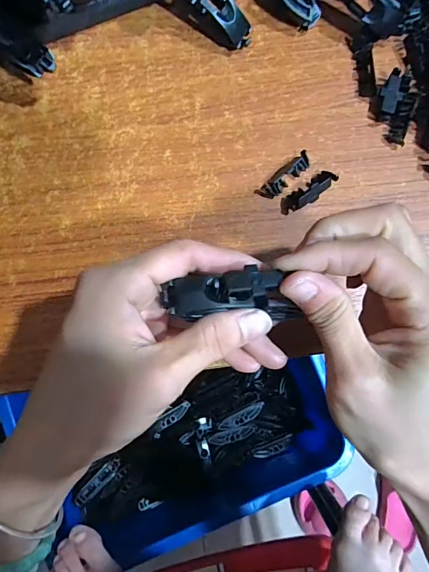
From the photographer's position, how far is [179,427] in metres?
0.606

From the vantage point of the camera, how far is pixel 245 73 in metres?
0.267

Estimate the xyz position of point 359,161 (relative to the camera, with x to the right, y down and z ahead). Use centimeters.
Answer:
(9.5, -8.2, 26.3)

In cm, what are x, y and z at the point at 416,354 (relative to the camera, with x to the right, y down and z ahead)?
(7.7, 2.6, 15.4)

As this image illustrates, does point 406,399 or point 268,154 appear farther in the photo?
point 268,154

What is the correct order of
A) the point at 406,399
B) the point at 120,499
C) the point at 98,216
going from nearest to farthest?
the point at 406,399 < the point at 98,216 < the point at 120,499

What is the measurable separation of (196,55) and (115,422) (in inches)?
9.35

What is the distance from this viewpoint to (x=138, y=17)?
0.270 metres

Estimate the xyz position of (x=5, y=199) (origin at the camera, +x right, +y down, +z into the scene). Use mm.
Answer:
(-129, -53, 248)

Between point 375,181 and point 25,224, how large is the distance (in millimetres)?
224

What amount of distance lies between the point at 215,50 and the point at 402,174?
14.9 centimetres

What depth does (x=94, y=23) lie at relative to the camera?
26.3cm

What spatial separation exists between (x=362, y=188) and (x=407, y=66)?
0.092 meters

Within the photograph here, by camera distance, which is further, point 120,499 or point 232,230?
point 120,499

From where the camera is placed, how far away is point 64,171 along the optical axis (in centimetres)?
25.2

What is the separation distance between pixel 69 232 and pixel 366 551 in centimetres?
41.2

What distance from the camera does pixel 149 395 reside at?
0.150 m

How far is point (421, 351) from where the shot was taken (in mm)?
153

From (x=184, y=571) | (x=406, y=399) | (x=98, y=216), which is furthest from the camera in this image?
(x=184, y=571)

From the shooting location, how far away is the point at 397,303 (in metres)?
0.159

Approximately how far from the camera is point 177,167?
257mm

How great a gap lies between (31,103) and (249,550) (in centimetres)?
54.0

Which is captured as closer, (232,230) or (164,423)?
(232,230)
